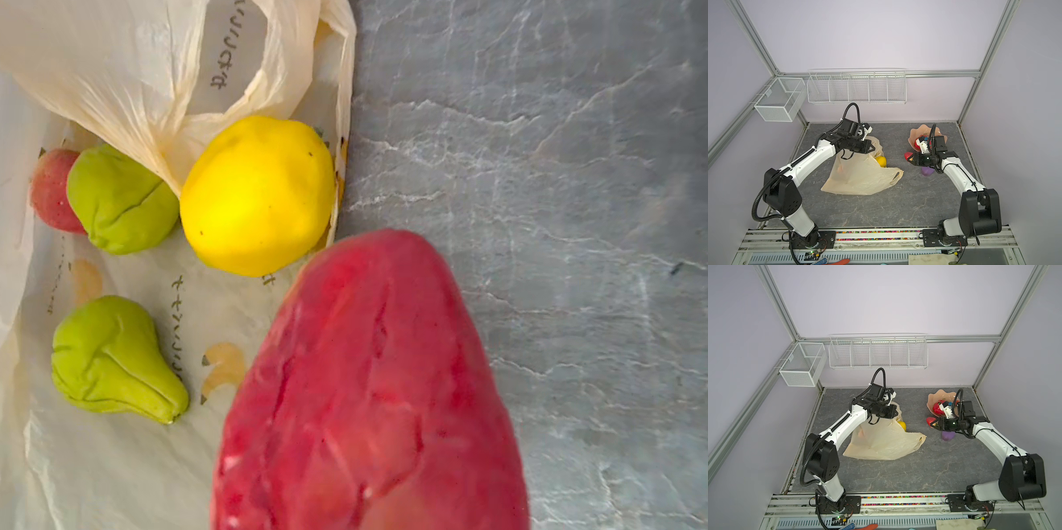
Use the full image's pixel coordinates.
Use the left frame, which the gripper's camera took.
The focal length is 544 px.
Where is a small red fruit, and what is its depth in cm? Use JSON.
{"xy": [51, 188], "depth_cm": 38.3}
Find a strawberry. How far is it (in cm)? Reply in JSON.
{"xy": [374, 481], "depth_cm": 6.8}
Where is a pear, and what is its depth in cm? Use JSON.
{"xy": [120, 197], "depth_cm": 32.9}
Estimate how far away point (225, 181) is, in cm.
25.4
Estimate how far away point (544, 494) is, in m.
0.211
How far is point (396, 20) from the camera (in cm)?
27.8
